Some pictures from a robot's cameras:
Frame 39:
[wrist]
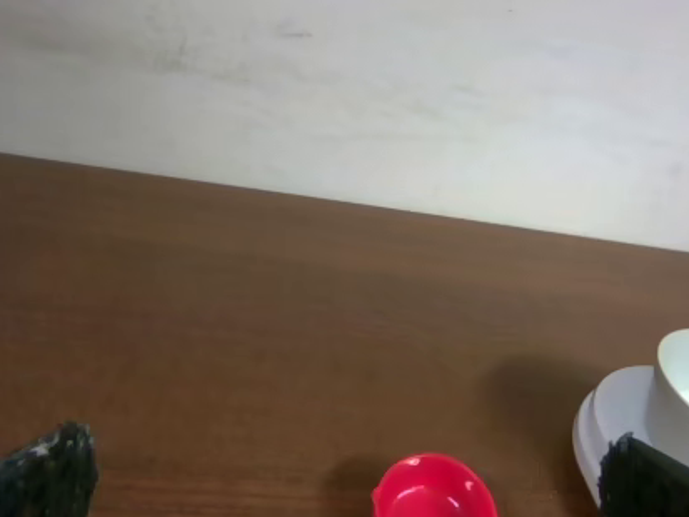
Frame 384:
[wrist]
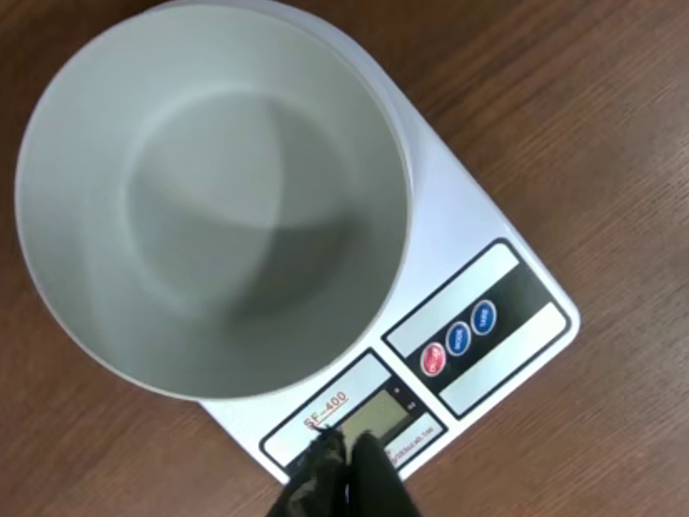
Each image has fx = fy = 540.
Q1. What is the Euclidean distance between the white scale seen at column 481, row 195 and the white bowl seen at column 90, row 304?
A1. Approx. 15.4cm

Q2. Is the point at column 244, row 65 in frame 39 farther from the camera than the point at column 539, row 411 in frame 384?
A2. Yes

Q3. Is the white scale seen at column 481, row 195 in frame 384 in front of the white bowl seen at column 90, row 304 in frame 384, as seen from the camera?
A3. No

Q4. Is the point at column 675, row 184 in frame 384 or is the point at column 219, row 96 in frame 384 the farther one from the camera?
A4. The point at column 675, row 184 in frame 384

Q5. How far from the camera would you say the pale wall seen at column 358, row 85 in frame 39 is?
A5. Approx. 57.7cm

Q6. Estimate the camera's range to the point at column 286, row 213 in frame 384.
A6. Approx. 20.9cm

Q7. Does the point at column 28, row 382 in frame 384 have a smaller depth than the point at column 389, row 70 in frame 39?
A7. Yes

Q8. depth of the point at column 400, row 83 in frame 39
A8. Approx. 57.5cm

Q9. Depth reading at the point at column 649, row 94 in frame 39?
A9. Approx. 57.6cm

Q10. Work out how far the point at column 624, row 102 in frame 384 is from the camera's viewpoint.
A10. Approx. 24.3cm

